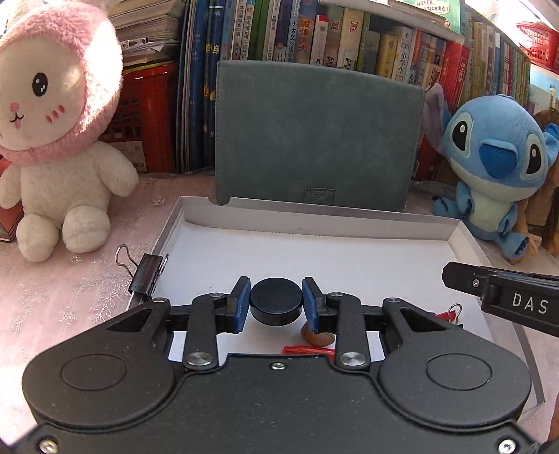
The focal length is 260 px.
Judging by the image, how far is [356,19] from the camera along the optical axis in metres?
0.23

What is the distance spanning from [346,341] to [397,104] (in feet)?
0.80

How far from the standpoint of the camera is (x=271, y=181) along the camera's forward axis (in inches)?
10.15

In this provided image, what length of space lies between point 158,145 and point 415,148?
29.4 centimetres

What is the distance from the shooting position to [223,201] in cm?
24.0

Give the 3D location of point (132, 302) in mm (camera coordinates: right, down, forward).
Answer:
(-91, 51, 141)

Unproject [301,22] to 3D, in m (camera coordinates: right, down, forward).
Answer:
(0.027, -0.227, 0.235)

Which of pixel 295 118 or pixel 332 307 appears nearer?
pixel 332 307

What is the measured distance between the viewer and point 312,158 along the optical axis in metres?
0.25

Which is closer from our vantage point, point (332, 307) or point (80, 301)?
point (332, 307)

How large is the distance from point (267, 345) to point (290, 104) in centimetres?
20.3

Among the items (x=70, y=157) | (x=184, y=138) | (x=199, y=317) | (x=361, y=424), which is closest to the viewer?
(x=361, y=424)

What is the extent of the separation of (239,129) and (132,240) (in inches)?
5.70

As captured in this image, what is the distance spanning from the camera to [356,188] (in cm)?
26.7

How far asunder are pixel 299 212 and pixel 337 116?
10.0 centimetres

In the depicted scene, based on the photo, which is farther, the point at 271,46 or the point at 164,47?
the point at 271,46

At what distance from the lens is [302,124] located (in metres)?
0.23

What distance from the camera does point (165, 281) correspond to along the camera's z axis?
185mm

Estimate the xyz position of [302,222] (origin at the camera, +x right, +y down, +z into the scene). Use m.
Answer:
(0.023, 0.001, 0.241)

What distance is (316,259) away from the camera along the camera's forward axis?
8.88 inches

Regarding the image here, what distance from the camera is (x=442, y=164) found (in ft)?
1.06

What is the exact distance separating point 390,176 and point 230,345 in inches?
8.95

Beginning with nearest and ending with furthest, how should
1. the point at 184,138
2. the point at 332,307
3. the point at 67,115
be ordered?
the point at 332,307 → the point at 67,115 → the point at 184,138
